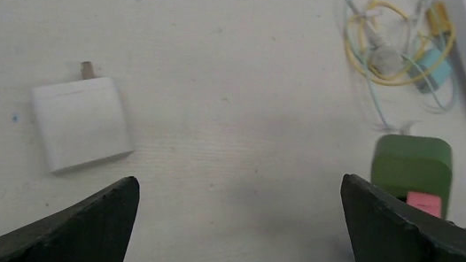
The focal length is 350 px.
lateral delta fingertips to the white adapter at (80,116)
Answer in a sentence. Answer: I'd say 10.9 centimetres to the left.
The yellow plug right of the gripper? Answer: yes
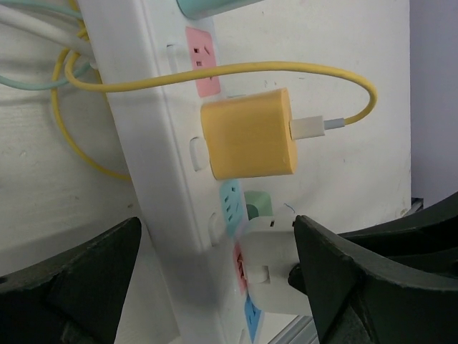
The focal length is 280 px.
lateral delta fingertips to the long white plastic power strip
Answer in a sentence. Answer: I'd say 3.0 centimetres to the left.
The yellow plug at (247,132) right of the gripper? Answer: yes
